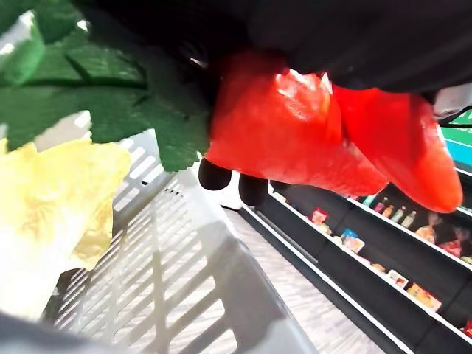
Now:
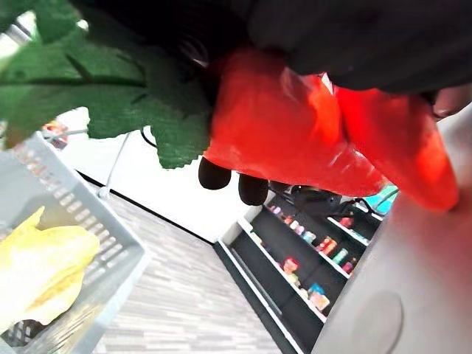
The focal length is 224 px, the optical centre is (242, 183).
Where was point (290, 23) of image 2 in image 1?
on the gripper
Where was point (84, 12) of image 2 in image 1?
on the gripper
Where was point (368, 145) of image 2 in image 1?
on the gripper
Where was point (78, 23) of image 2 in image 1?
on the gripper
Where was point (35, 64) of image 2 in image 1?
on the gripper
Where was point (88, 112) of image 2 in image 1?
on the gripper
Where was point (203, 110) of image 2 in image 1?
on the gripper
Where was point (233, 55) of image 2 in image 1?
on the gripper
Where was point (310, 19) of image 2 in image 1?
on the gripper
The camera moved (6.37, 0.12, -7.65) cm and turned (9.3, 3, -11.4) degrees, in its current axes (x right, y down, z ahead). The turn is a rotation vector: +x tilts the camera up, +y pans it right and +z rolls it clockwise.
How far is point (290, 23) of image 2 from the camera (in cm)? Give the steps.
Same point in image 1: it moves with the camera, so can't triangulate
Estimated depth ≈ 4.8 cm
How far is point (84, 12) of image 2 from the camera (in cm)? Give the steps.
Same point in image 1: it moves with the camera, so can't triangulate
Estimated depth ≈ 4.8 cm
